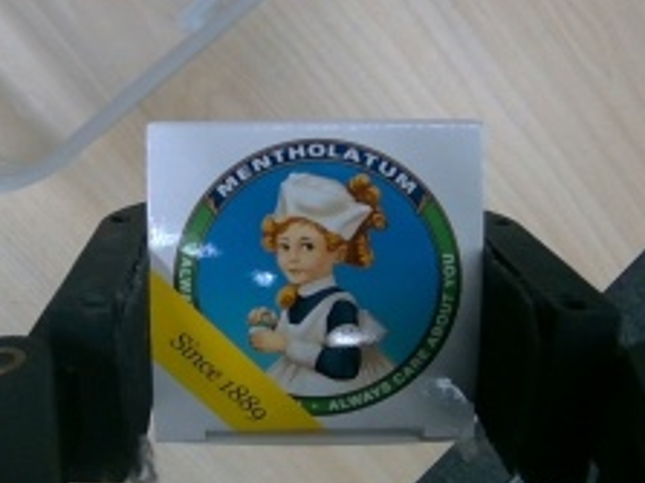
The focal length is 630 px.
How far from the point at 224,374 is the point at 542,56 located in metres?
0.295

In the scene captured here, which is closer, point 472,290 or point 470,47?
point 472,290

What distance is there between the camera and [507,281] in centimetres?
8.3

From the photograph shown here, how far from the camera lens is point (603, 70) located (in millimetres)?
340

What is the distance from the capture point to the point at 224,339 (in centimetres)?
8.6

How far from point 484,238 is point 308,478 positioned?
0.829ft

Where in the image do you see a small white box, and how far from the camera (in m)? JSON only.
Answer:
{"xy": [313, 284], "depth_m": 0.085}

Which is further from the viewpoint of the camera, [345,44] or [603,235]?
[603,235]

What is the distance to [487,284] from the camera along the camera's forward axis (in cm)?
8.8

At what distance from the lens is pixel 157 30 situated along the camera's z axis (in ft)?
0.885

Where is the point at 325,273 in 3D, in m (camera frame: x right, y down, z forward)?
(0.000, 0.004, 0.085)

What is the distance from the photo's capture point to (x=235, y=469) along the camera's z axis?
303 mm

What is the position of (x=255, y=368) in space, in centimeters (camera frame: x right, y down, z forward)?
(-0.9, 1.7, 8.6)

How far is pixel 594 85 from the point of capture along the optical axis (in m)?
0.339

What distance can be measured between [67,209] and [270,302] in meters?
0.211

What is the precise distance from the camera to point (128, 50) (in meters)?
0.267

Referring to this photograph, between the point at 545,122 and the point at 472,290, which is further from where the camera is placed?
the point at 545,122

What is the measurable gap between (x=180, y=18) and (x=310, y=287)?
0.224m
